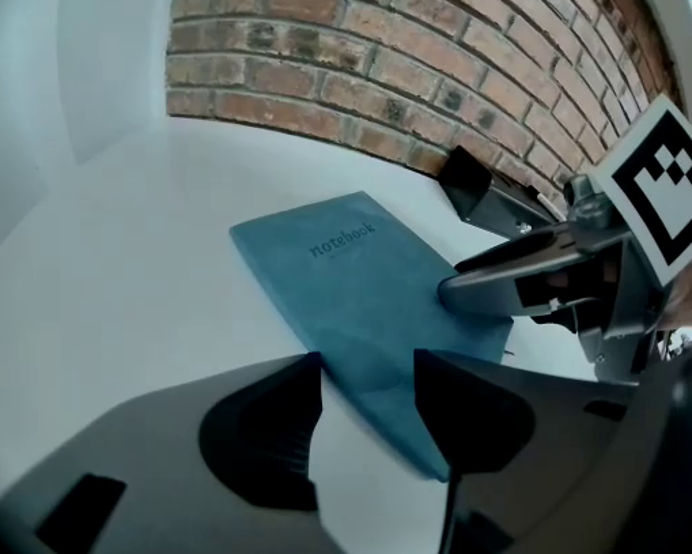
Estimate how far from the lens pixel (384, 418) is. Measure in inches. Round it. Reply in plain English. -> Its depth is about 4 inches.
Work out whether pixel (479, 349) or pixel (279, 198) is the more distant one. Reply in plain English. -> That would be pixel (279, 198).
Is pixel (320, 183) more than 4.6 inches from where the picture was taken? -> yes
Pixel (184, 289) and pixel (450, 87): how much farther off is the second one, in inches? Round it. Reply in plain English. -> Depth difference is 4 inches.
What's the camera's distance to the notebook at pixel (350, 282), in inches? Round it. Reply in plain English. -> That's 5 inches.
